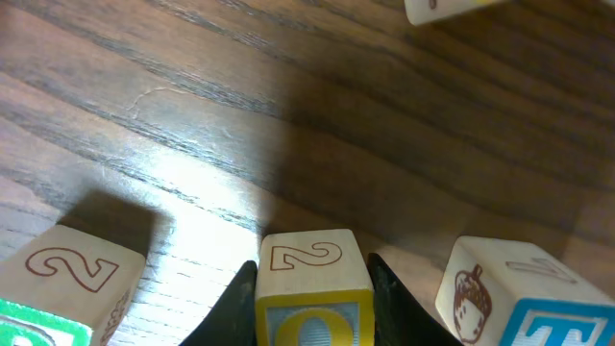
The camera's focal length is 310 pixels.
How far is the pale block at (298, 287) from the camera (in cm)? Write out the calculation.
Real size ~ 2.9 cm
Endpoints: (256, 287), (372, 287)
Apparent size = 372 - 256 = 116 px
Depth = focal length * real size / apparent size = 310 * 2.9 / 116 = 7.8 cm
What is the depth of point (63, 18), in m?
0.080
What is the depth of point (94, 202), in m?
0.096
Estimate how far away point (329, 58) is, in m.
0.086
